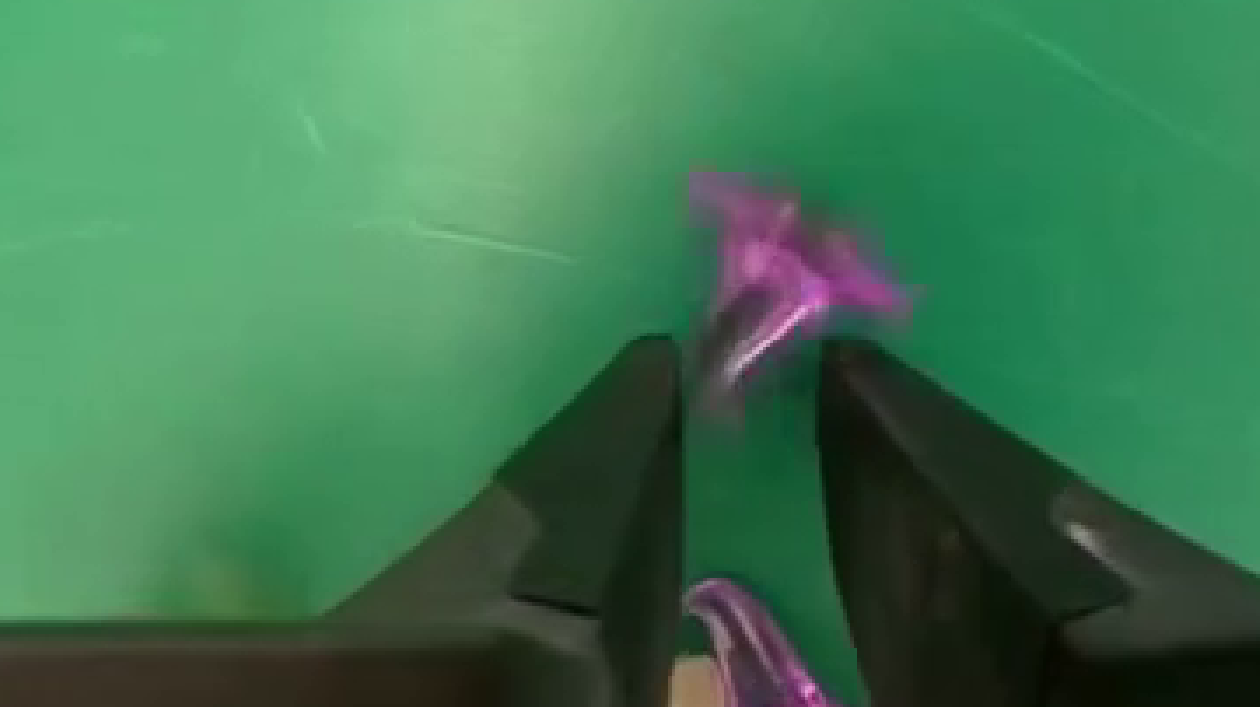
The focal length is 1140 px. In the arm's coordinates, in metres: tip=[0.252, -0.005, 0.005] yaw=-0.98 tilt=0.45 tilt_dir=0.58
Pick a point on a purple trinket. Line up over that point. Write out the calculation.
Purple trinket: at (782, 271)
Going straight down, the gripper lands at: (748, 393)
Error right in the image ≈ 0.002 m
Error up in the image ≈ 0.012 m
Image right, in the arm's axes = (cos(yaw), sin(yaw)) = (cos(-0.98), sin(-0.98)) = (0.557, -0.830)
Image up, in the arm's axes = (-sin(yaw), cos(yaw)) = (0.830, 0.557)
Move = error right × image right + error up × image up = 0.002 × (0.557, -0.830) + 0.012 × (0.830, 0.557) = (0.011, 0.005) m
Target = tip + move = (0.252, -0.005) + (0.011, 0.005) = (0.263, 0.000) m
Distance to move = √(0.011² + 0.005²) = 0.012 m
Lined up to begin with (within 0.02 m)? 0.012 < 0.02, so yes
